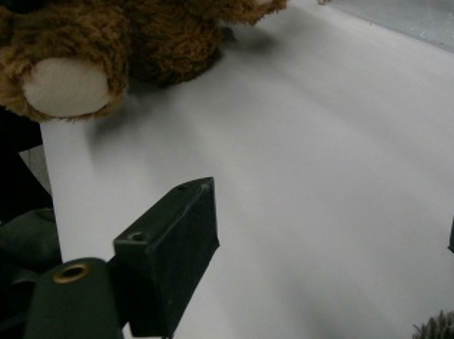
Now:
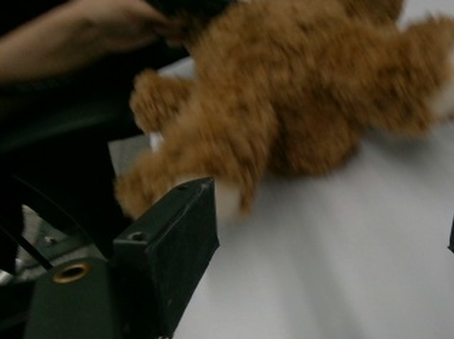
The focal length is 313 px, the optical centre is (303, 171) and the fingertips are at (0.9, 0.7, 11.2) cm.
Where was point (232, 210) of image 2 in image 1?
[95, 108]
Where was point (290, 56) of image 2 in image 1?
out of view
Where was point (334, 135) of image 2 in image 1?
[189, 34]
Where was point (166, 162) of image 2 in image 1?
[22, 43]
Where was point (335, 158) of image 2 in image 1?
[199, 59]
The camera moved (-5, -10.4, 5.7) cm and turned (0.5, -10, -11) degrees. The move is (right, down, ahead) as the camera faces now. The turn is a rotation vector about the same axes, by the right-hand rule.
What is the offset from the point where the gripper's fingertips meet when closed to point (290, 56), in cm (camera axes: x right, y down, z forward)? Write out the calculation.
Match in image 1: out of view, so can't triangulate
Estimated depth ≈ 20.8 cm
Right of the camera = (x − centre x) × depth / focal length = (290 − 303) × 20.8 / 313 = -0.9 cm
Down from the camera = (y − centre y) × depth / focal length = (56 − 171) × 20.8 / 313 = -7.6 cm
From the fingertips = (right, down, depth) − fingertips = (-0.9, -7.6, 20.8) − (0.9, 0.7, 11.2) = (-1.8, -8.3, 9.6) cm
Between the fingers? no
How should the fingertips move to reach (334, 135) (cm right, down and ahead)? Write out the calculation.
Match in image 1: (189, 34)
Lens distortion: small
Without the rotation = (189, 34) rotated by (-0.5, 10, 11) degrees = (274, 29)
Shift in y = 29 − 135 = -106 px
Pixels from centre = 29 − 171 = -142 px
Depth = (focal length × move down − pixels from centre × move ahead) / shift = (313 × (-10.4) − (-142) × 5.7) / (-106) = (-3255.2 − (-809.4)) / (-106) = -2445.8 / (-106) = 23.1 cm
Right of the camera = (x − centre x) × depth / focal length = (334 − 303) × 23.1 / 313 = 2.3 cm
Down from the camera = (y − centre y) × depth / focal length = (135 − 171) × 23.1 / 313 = -2.7 cm
From the fingertips = (right, down, depth) − fingertips = (2.3, -2.7, 23.1) − (0.9, 0.7, 11.2) = (1.4, -3.4, 11.9) cm
Between the fingers? no
